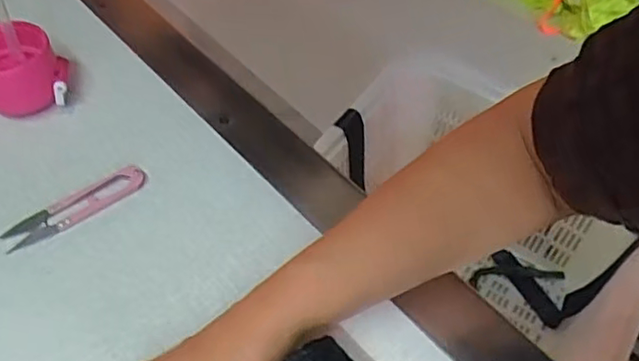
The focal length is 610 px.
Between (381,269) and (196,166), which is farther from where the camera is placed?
(196,166)

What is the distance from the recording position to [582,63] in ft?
0.988

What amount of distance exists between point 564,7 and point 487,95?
2.877 ft

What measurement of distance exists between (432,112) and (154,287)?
96.0 cm

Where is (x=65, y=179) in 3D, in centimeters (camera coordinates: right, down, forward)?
(-19.1, -0.1, 45.8)

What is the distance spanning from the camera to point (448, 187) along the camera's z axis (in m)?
0.343

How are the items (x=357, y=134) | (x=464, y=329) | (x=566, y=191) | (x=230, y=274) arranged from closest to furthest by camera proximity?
(x=566, y=191) < (x=230, y=274) < (x=464, y=329) < (x=357, y=134)

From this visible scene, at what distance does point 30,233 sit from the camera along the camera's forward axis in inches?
16.86

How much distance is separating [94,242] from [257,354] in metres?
0.179

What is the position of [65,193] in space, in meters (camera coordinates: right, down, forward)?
(-0.187, 0.010, 0.450)

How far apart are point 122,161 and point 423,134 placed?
0.900 meters

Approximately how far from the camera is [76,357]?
14.69 inches

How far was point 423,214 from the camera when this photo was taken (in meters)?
0.339

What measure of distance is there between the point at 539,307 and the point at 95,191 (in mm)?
1076

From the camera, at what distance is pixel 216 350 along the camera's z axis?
0.312m

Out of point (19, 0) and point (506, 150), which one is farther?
point (19, 0)

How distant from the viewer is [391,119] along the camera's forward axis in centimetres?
123.4

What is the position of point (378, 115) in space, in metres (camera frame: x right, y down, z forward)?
(0.118, -0.129, 1.213)

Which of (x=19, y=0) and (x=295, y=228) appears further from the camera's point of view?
(x=19, y=0)

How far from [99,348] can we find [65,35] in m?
0.303

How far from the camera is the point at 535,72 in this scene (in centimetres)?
184.2

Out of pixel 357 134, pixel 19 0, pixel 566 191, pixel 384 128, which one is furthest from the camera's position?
pixel 384 128

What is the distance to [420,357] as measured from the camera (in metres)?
0.379
